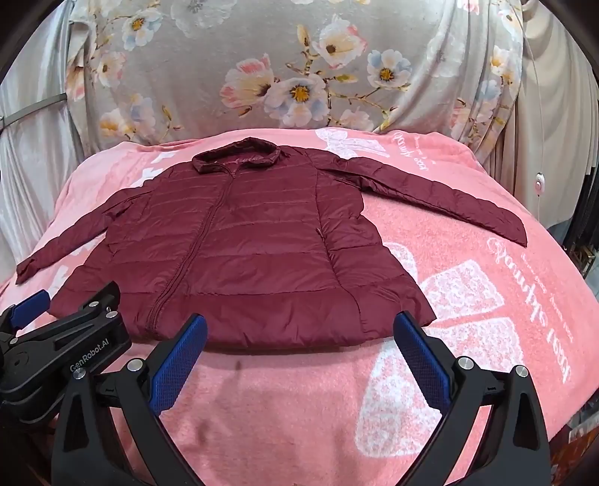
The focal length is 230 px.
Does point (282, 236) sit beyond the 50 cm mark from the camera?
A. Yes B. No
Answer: B. No
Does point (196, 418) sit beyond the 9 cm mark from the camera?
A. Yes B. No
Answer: A. Yes
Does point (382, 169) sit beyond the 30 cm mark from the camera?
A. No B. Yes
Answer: B. Yes
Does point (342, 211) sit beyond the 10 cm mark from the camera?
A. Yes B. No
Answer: A. Yes
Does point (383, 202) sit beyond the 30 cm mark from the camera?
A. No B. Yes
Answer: B. Yes
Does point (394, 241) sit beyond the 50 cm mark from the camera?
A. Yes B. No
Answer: B. No
